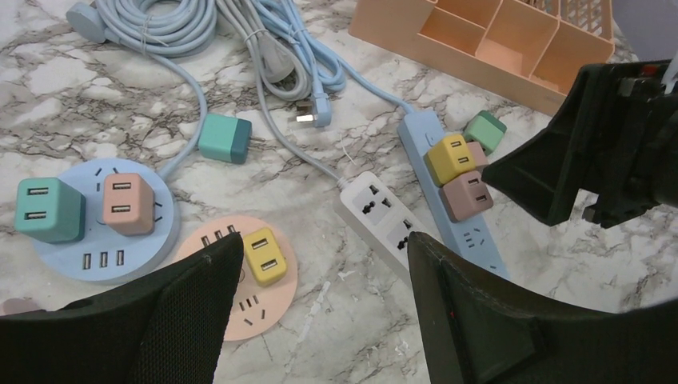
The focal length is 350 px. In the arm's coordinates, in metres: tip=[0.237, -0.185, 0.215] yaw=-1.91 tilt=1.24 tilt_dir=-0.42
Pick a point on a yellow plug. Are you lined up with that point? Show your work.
Yellow plug: pixel (265, 256)
Spot straight below the gripper: (287, 283)
Offset right in the image: about -0.021 m
Offset up in the image: about 0.015 m
Image right, in the arm's axes = (cos(yaw), sin(yaw)) = (cos(-1.91), sin(-1.91)) = (-0.333, -0.943)
Image up, in the arm's axes = (-sin(yaw), cos(yaw)) = (0.943, -0.333)
Move = offset right * image right + offset up * image up = -0.021 * (-0.333, -0.943) + 0.015 * (0.943, -0.333) = (0.021, 0.015) m
Target = tip + move = (0.237, -0.185) + (0.021, 0.015) = (0.258, -0.170) m
Distance to move = sqrt(0.021^2 + 0.015^2) = 0.026 m
Lined up (within 0.02 m)? 0.026 >= 0.02, so no
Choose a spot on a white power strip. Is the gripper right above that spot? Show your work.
White power strip: pixel (372, 211)
Spot straight below the gripper: (287, 283)
Offset right in the image: about 0.083 m
Offset up in the image: about 0.072 m
Image right, in the arm's axes = (cos(yaw), sin(yaw)) = (cos(-1.91), sin(-1.91)) = (-0.333, -0.943)
Image up, in the arm's axes = (-sin(yaw), cos(yaw)) = (0.943, -0.333)
Move = offset right * image right + offset up * image up = 0.083 * (-0.333, -0.943) + 0.072 * (0.943, -0.333) = (0.040, -0.102) m
Target = tip + move = (0.237, -0.185) + (0.040, -0.102) = (0.277, -0.287) m
Distance to move = sqrt(0.040^2 + (-0.102)^2) = 0.110 m
Lined up (within 0.02 m)? 0.110 >= 0.02, so no
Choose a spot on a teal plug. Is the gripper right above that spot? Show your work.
Teal plug: pixel (50, 202)
Spot straight below the gripper: (287, 283)
Offset right in the image: about -0.174 m
Offset up in the image: about 0.047 m
Image right, in the arm's axes = (cos(yaw), sin(yaw)) = (cos(-1.91), sin(-1.91)) = (-0.333, -0.943)
Image up, in the arm's axes = (-sin(yaw), cos(yaw)) = (0.943, -0.333)
Move = offset right * image right + offset up * image up = -0.174 * (-0.333, -0.943) + 0.047 * (0.943, -0.333) = (0.102, 0.148) m
Target = tip + move = (0.237, -0.185) + (0.102, 0.148) = (0.339, -0.037) m
Distance to move = sqrt(0.102^2 + 0.148^2) = 0.180 m
Lined up (within 0.02 m)? 0.180 >= 0.02, so no
